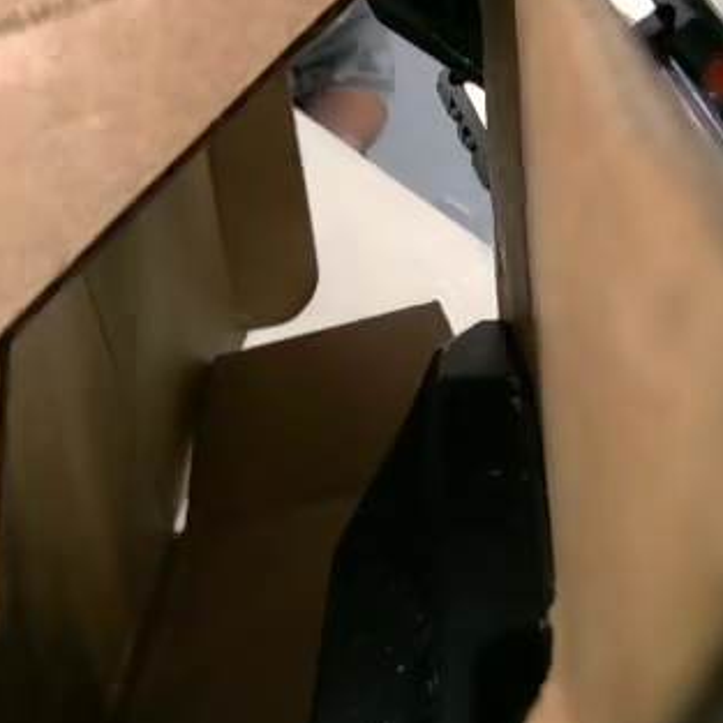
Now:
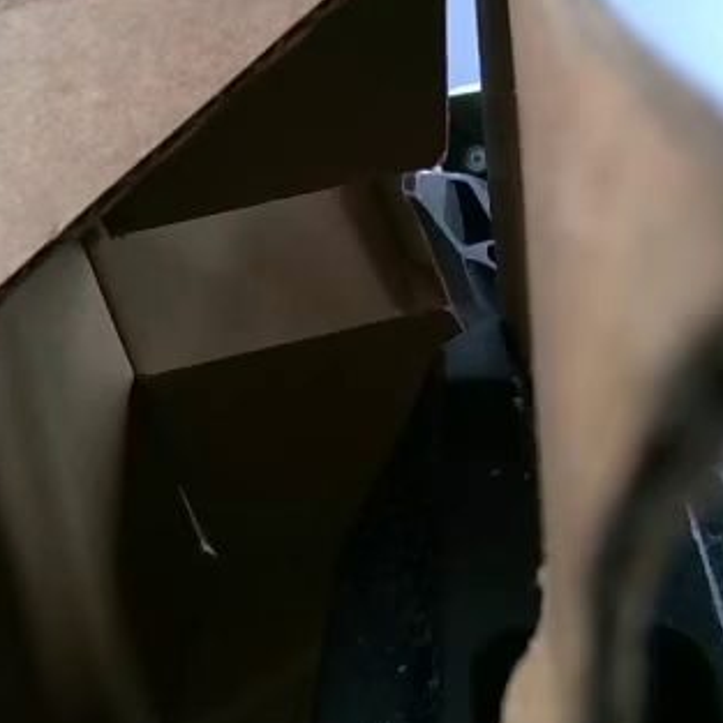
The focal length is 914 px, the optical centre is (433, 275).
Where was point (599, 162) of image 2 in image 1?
moved
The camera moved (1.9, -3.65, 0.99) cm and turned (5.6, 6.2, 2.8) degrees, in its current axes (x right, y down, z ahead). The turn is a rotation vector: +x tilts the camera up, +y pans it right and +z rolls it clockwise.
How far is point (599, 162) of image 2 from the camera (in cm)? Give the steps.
Same point in image 1: it moved, so can't triangulate
Depth ~ 7.2 cm
